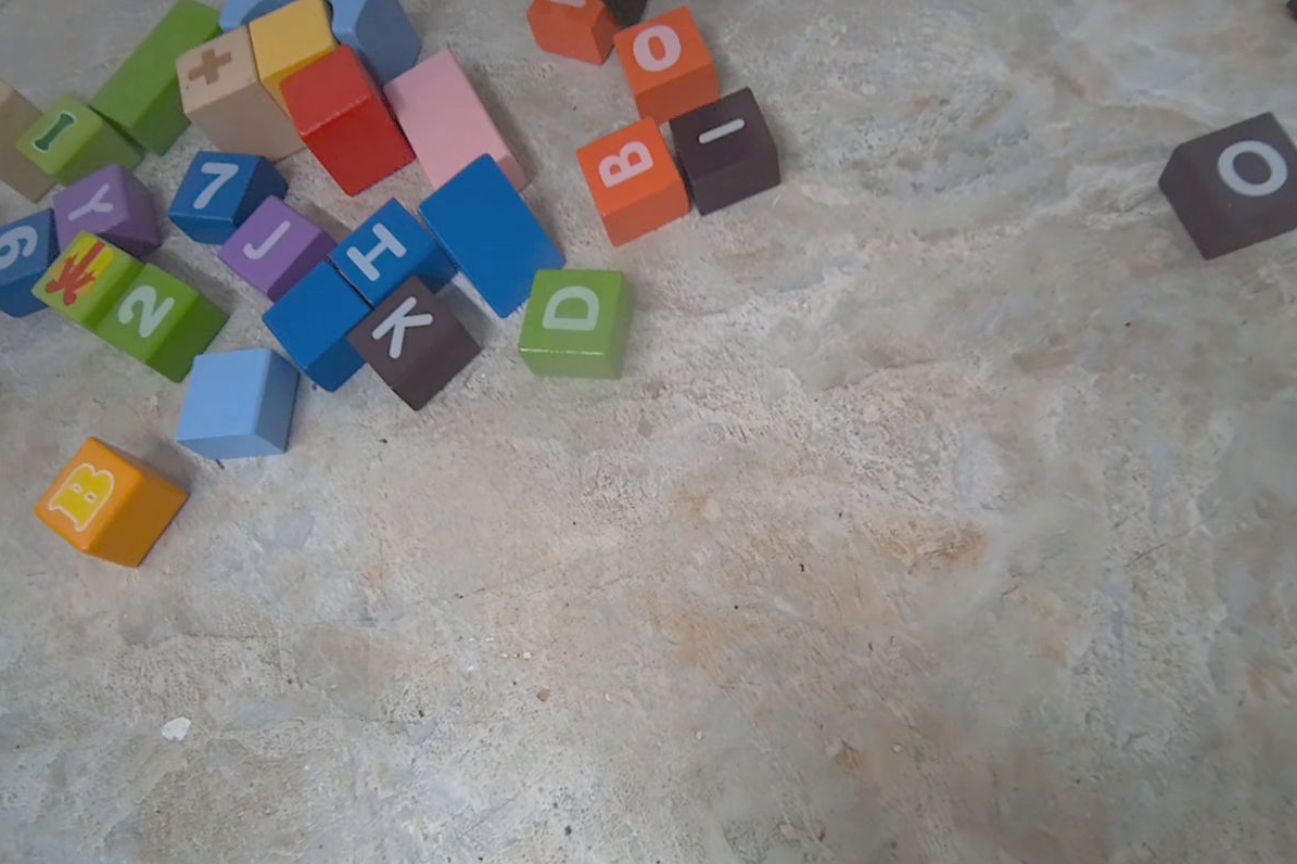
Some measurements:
If paper is unrolled rightward across the image from beyond both, which of the blue block @ (227, 185) or the green block @ (581, 306) vanishes under it second?
=> the green block
To keep the blue block @ (227, 185) in the shot while discarding one half, right or left, which half goes?
=> right
